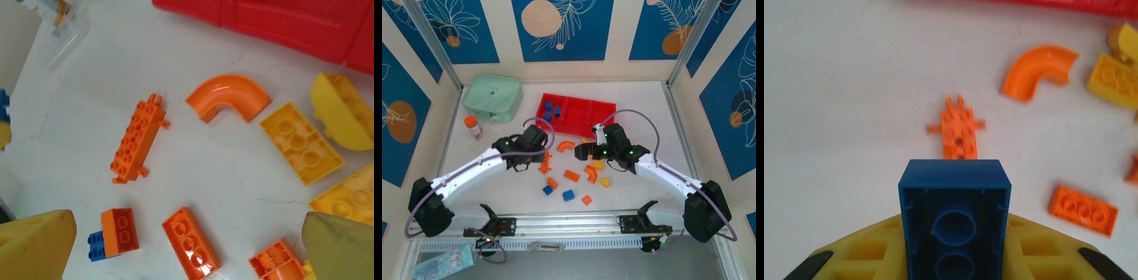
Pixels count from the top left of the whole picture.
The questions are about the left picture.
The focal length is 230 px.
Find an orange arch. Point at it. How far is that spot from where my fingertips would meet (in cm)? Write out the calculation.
Where the fingertips would meet: pixel (188, 221), depth ≈ 9.4 cm
Orange arch: pixel (229, 97), depth ≈ 23.1 cm
Ahead = object depth - fingertip depth = 23.1 - 9.4 = 13.7 cm
Right of the fingertips ≈ 4.3 cm
Down from the fingertips ≈ -7.7 cm
Distance = √(ahead² + right² + down²) = √(13.7² + 4.3² + (-7.7)²) = 16.3 cm
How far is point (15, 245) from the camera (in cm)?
6.5
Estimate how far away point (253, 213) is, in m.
0.206
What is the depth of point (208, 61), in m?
0.269
